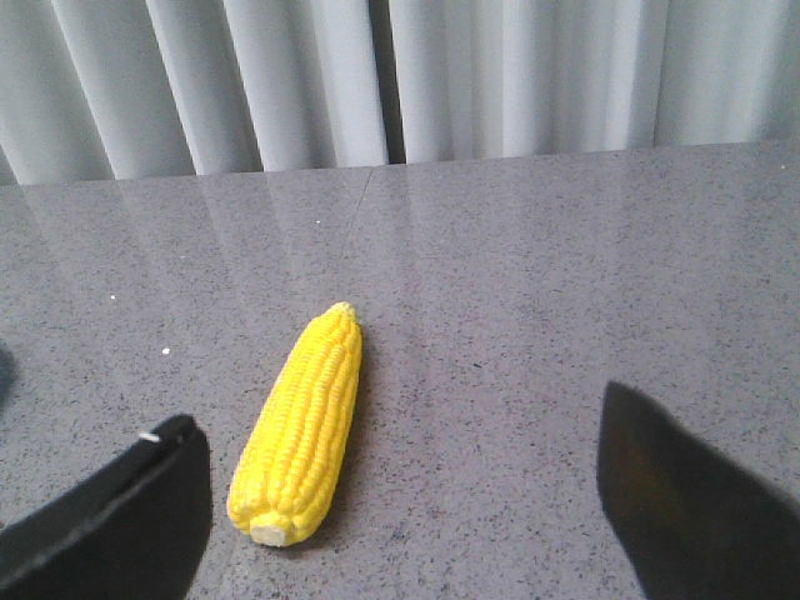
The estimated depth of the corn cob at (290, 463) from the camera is 302 mm.
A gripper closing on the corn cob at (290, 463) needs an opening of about 47 mm.
